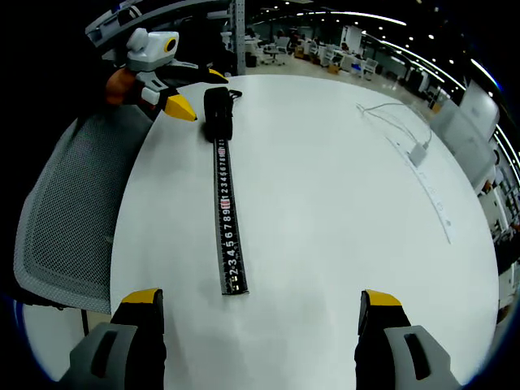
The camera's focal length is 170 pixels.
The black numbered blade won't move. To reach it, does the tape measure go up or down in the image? down
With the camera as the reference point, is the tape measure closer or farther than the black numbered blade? farther
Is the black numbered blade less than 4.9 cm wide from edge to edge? yes
